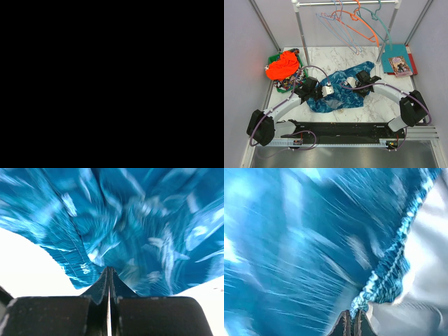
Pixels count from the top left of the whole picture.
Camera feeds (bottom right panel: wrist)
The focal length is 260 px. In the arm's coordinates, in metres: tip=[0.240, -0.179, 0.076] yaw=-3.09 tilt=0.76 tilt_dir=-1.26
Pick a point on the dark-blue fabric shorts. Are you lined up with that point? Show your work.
Dark-blue fabric shorts: at (275, 245)
Spot straight below the gripper: (367, 301)
Gap right in the image: about -0.068 m
Gap up in the image: about 0.042 m
Image right, in the arm's axes = (cos(yaw), sin(yaw)) = (cos(-3.09), sin(-3.09)) = (-0.999, -0.052)
Image up, in the arm's axes = (-sin(yaw), cos(yaw)) = (0.052, -0.999)
Move = gap right * image right + gap up * image up = -0.068 * (-0.999, -0.052) + 0.042 * (0.052, -0.999) = (0.070, -0.038) m
Target = tip + move = (0.240, -0.179) + (0.070, -0.038) = (0.310, -0.217) m
Length of the move = sqrt(0.070^2 + (-0.038)^2) = 0.080 m
Lined up (within 0.02 m)? 0.080 >= 0.02, so no
